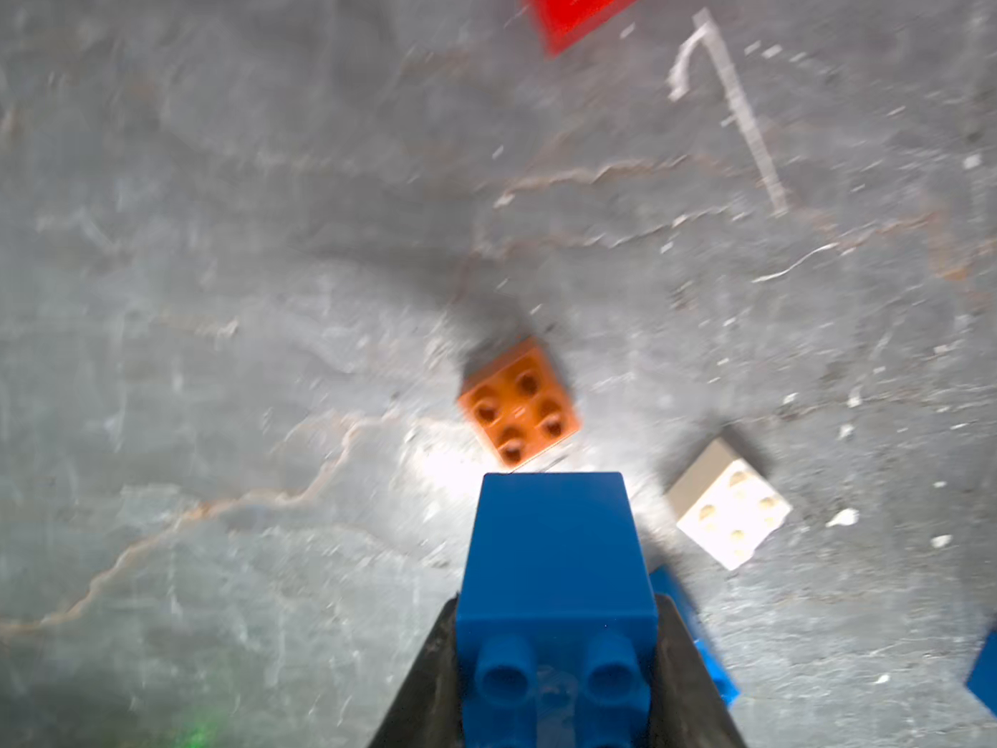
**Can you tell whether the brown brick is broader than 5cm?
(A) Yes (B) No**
B

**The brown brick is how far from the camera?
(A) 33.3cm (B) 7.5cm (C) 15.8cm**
C

